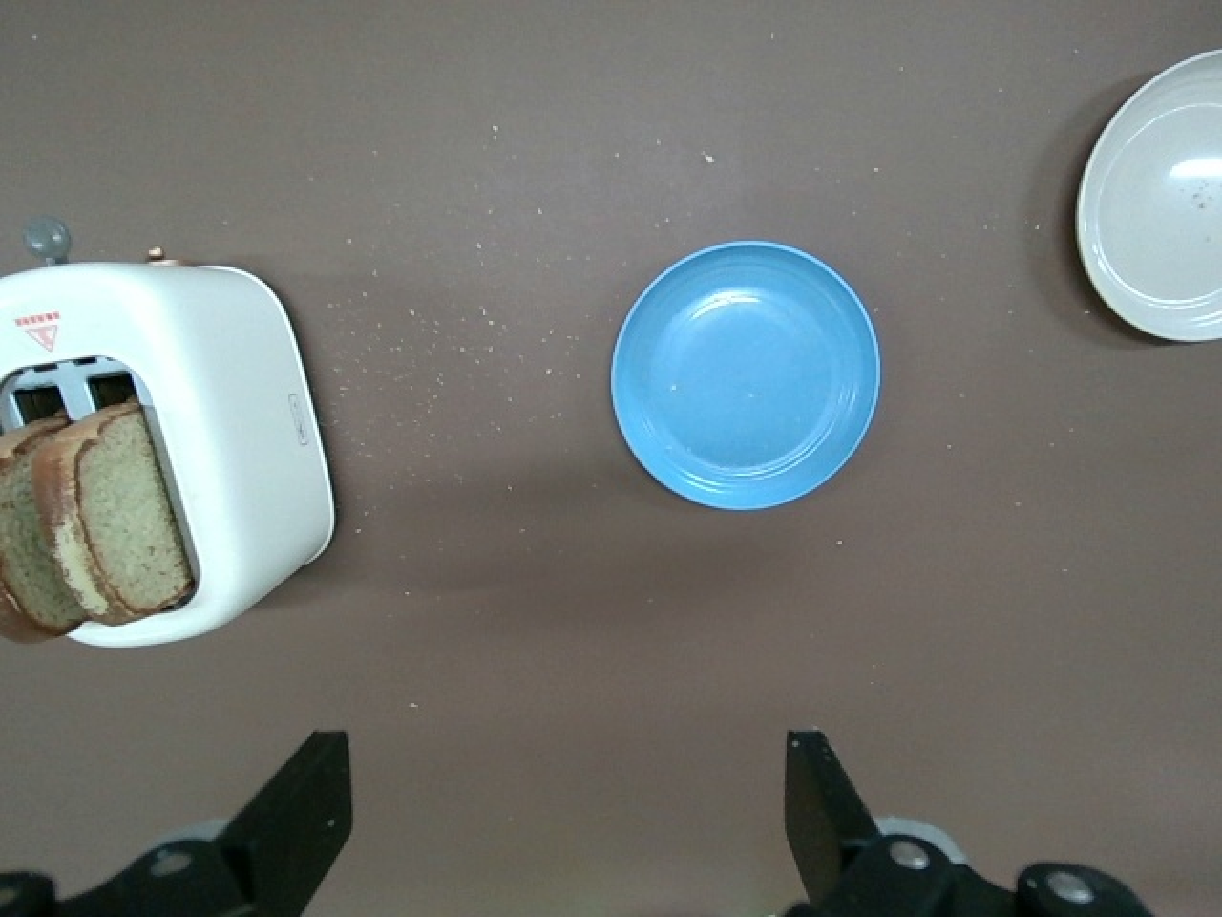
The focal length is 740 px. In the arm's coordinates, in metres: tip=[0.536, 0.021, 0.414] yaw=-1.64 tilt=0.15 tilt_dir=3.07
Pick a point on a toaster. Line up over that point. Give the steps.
Toaster: at (230, 384)
Spot straight below the gripper: (603, 417)
Offset right in the image: about -0.222 m
Offset up in the image: about 0.046 m
Image right, in the arm's axes = (cos(yaw), sin(yaw)) = (cos(-1.64), sin(-1.64)) = (-0.069, -0.998)
Image up, in the arm's axes = (-sin(yaw), cos(yaw)) = (0.998, -0.069)
Move = offset right * image right + offset up * image up = -0.222 * (-0.069, -0.998) + 0.046 * (0.998, -0.069) = (0.061, 0.218) m
Target = tip + move = (0.536, 0.021) + (0.061, 0.218) = (0.597, 0.239) m
Length of the move = sqrt(0.061^2 + 0.218^2) = 0.226 m
Lined up before the move (within 0.02 m)? 0.226 >= 0.02, so no
